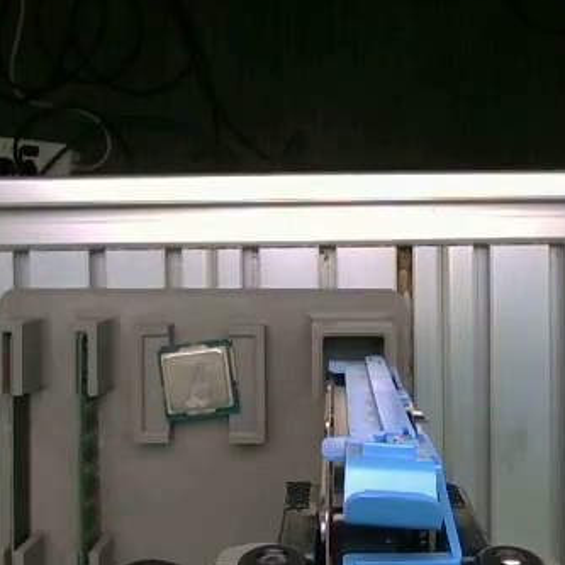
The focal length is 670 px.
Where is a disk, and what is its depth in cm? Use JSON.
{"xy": [379, 414], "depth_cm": 17.7}
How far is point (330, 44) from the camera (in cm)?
118.8
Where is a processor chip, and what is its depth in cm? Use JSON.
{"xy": [201, 380], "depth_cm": 32.8}
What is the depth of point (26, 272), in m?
0.350
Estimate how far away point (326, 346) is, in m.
0.331
